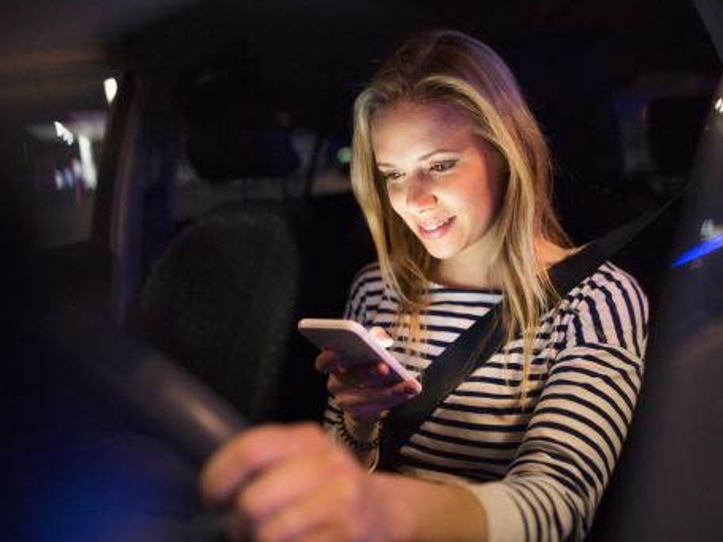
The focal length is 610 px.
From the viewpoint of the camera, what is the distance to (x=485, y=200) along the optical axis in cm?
111

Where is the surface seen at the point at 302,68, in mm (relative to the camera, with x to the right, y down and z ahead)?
(-152, -520, 1574)

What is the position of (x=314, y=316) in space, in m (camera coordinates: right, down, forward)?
(-0.11, 0.10, 1.42)

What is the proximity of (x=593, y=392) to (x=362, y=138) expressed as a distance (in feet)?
2.25

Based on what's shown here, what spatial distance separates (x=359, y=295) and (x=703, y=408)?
773 millimetres

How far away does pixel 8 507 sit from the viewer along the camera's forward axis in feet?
1.65

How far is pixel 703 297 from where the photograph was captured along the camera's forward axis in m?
0.81

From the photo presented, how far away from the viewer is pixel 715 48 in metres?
1.17

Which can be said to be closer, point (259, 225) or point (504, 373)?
point (504, 373)

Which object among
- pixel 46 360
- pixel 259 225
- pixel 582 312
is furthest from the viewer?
pixel 259 225

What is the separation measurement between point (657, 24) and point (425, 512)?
1213 millimetres

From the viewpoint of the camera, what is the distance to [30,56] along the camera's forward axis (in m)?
0.84

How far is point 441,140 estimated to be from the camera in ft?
3.46

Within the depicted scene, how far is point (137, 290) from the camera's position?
47.5 inches

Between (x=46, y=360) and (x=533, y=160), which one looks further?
(x=533, y=160)

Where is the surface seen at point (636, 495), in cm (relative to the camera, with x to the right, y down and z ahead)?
(35, 29, 77)

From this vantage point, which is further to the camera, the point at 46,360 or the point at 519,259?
the point at 519,259

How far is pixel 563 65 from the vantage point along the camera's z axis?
1217mm

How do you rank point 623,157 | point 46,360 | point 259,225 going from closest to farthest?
point 46,360 < point 623,157 < point 259,225

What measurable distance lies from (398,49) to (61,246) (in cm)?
73

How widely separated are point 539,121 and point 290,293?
0.64 meters

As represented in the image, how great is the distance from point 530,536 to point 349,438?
0.50 m

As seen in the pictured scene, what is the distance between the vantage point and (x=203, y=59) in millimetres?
1517
